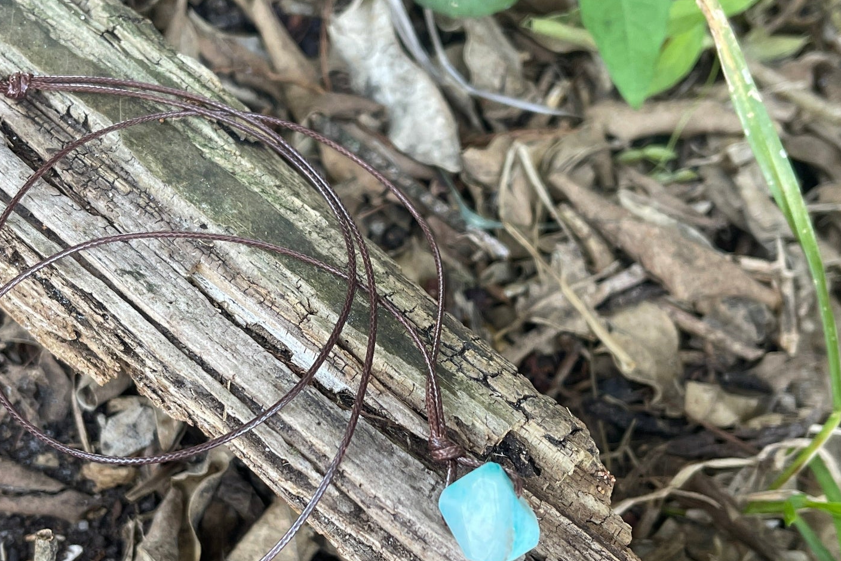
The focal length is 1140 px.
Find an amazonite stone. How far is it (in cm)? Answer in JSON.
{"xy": [489, 517], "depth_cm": 26.0}
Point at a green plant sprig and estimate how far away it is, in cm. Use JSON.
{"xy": [776, 187], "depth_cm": 32.2}
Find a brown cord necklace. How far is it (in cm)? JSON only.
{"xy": [268, 135], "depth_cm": 30.6}
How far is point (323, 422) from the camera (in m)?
0.284
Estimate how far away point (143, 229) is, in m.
0.298
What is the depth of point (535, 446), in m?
0.281
